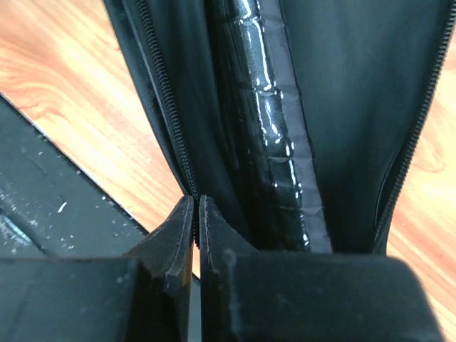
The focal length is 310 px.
Could you estimate how far the black toothed zipper at <409, 146> is from the fingertips of the gripper?
Around 0.14 meters to the black toothed zipper at <409, 146>.
